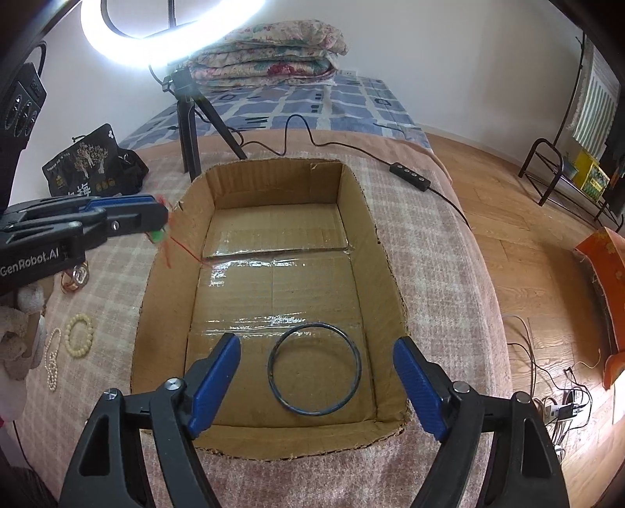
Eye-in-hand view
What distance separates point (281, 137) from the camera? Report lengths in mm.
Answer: 409 mm.
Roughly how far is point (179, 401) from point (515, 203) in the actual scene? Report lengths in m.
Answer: 1.465 m.
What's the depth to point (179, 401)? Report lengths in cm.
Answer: 6.2 cm.
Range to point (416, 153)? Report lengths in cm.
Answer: 40.5 cm.
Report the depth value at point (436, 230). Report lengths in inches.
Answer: 10.7 in.
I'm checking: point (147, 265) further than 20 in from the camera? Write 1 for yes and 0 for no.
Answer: 0
